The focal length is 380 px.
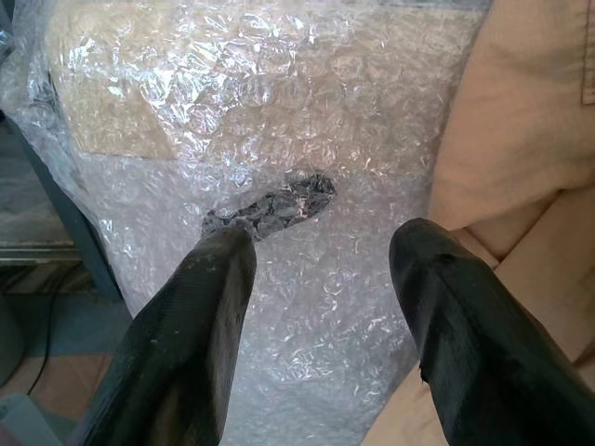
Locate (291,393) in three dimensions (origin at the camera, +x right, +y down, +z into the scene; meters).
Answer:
(-0.005, 0.098, 0.212)

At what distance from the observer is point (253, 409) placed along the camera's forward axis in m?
0.223

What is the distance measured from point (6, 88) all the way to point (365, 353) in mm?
194

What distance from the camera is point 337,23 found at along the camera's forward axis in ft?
0.402

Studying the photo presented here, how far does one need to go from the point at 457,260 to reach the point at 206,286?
50 mm

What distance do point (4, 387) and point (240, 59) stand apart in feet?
2.375

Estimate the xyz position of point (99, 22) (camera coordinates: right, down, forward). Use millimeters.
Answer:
(-68, -67, 126)

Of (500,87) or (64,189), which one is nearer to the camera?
(500,87)

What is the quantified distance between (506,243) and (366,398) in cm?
12.3

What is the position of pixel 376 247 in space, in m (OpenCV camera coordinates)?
(0.032, 0.011, 0.163)

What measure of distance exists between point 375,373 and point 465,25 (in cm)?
16.7

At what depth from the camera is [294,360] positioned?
0.649 ft

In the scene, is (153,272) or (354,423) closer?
(153,272)

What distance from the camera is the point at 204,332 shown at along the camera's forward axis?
0.201ft

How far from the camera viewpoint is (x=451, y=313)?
0.221 ft

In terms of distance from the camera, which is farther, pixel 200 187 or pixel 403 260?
pixel 200 187

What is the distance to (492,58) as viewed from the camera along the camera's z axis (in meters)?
0.119

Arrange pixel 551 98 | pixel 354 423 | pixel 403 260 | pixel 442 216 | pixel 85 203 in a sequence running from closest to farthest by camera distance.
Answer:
pixel 403 260 < pixel 551 98 < pixel 442 216 < pixel 85 203 < pixel 354 423

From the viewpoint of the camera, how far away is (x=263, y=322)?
0.184 meters

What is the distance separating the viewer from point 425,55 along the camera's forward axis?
0.412 feet

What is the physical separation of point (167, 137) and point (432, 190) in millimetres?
101

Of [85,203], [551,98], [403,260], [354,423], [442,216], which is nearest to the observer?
[403,260]

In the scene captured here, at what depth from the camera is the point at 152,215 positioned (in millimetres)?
162
